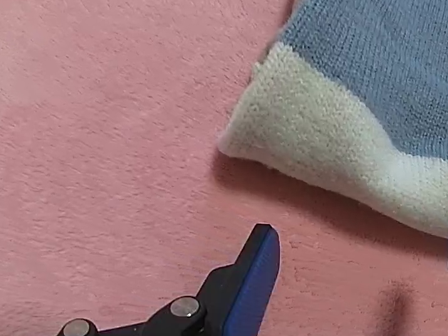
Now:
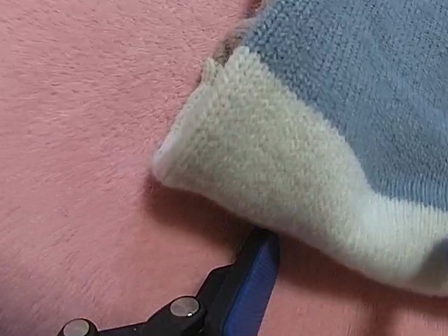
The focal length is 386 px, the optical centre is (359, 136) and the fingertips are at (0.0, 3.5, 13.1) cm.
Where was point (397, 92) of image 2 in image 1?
[411, 71]
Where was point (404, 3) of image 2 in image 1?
[411, 1]
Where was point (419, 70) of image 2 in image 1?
[430, 54]
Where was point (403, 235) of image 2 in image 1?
[426, 184]
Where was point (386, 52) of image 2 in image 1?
[399, 41]
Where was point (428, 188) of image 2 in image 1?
[446, 146]
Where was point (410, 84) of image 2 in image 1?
[423, 65]
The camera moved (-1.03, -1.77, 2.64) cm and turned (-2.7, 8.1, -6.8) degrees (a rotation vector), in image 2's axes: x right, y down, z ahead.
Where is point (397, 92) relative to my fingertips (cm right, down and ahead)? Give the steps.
Same point in image 1: (411, 71)
Lens distortion: small
Without the rotation = (411, 71) rotated by (2.7, -8.1, 6.8) degrees = (365, 56)
Shift in y = 56 - 92 = -36 px
Pixels from centre = 56 - 136 = -80 px
Depth = (focal length × move down - pixels from centre × move ahead) / shift = (386 × (-1.77) - (-80) × 2.64) / (-36) = (-683.22 - (-211.2)) / (-36) = -472.02 / (-36) = 13.1 cm
Right of the camera = (x - centre x) × depth / focal length = (397 - 359) × 13.1 / 386 = 1.3 cm
Down from the camera = (y - centre y) × depth / focal length = (92 - 136) × 13.1 / 386 = -1.5 cm
Offset = (right, down, depth) - fingertips = (1.3, -1.5, 13.1) - (0.0, 3.5, 13.1) = (1.3, -5.0, 0.0) cm
Is that point where the fingertips would close? no
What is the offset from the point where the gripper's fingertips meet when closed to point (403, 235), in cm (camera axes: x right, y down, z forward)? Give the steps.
Same point in image 1: (426, 184)
Lens distortion: small
Without the rotation = (426, 184) rotated by (2.7, -8.1, 6.8) degrees = (366, 169)
Shift in y = 169 - 235 = -66 px
Pixels from centre = 169 - 136 = 33 px
Depth = (focal length × move down - pixels from centre × move ahead) / shift = (386 × (-1.77) - 33 × 2.64) / (-66) = (-683.22 - 87.12) / (-66) = -770.34 / (-66) = 11.7 cm
Right of the camera = (x - centre x) × depth / focal length = (403 - 359) × 11.7 / 386 = 1.3 cm
Down from the camera = (y - centre y) × depth / focal length = (235 - 136) × 11.7 / 386 = 3.0 cm
Offset = (right, down, depth) - fingertips = (1.3, 3.0, 11.7) - (0.0, 3.5, 13.1) = (1.3, -0.5, -1.4) cm
Is that point where the fingertips would close? yes
